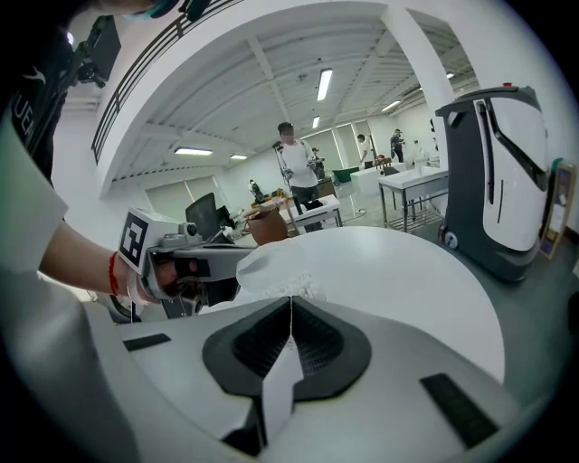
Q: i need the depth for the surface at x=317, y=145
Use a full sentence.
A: The depth of the surface at x=317, y=145 is 4947mm.
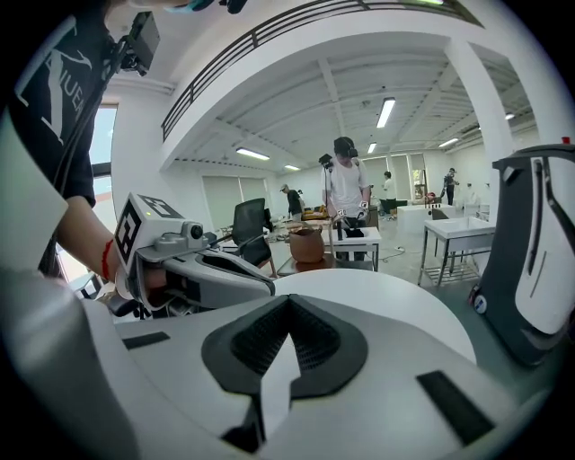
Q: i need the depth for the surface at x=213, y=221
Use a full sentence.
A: The depth of the surface at x=213, y=221 is 3936mm.
